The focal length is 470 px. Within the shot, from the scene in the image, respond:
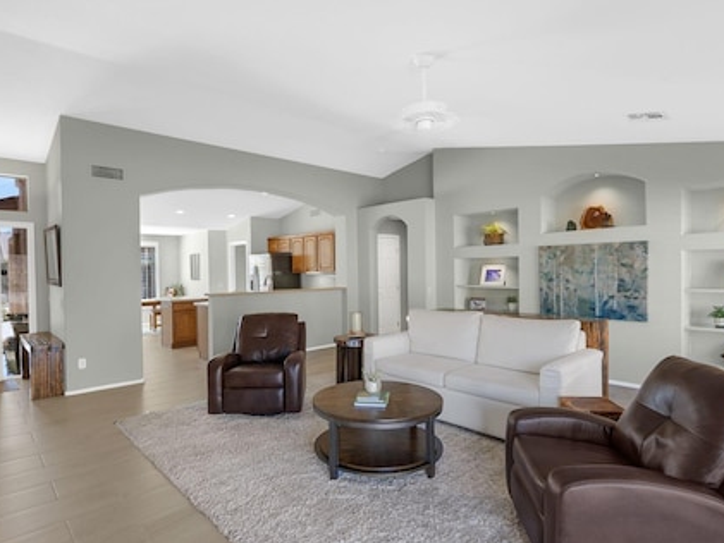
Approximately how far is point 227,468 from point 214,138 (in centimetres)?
418

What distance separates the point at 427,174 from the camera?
7347 mm

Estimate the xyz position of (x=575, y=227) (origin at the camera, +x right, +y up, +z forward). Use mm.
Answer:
(2531, 513, 5542)

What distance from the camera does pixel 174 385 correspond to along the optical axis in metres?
5.22

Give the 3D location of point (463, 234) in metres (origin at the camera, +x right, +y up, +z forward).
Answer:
(1.48, 0.53, 6.78)

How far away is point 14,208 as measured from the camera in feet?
19.2

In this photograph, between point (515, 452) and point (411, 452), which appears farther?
point (411, 452)

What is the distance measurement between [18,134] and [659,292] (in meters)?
7.02

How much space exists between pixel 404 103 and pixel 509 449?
332 cm

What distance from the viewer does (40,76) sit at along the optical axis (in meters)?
3.95

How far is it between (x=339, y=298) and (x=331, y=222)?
6.39 ft

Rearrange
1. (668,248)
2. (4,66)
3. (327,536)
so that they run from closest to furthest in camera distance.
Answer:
(327,536), (4,66), (668,248)

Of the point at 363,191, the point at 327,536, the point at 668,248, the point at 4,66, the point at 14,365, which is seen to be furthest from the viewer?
the point at 363,191

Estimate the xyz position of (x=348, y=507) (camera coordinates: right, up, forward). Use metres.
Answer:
(-0.07, -1.29, 2.50)

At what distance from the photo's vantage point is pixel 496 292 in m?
6.57

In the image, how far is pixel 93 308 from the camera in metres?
4.99

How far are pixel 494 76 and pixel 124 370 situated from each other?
479 cm

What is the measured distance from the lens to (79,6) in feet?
9.58

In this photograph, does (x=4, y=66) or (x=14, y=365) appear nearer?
(x=4, y=66)

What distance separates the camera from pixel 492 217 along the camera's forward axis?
267 inches

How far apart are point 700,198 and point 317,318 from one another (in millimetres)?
5270

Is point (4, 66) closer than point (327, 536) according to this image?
No

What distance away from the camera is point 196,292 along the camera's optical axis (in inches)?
457
